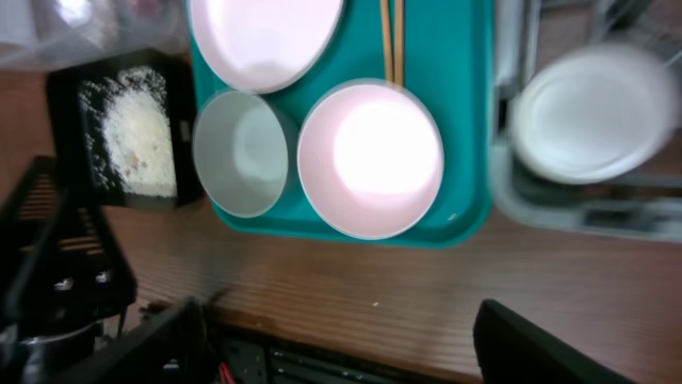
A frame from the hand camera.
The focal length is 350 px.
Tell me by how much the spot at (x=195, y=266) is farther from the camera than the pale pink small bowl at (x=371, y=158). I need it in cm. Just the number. 16.1
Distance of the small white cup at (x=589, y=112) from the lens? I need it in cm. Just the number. 14.8
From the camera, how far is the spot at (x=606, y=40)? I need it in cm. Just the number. 22.0
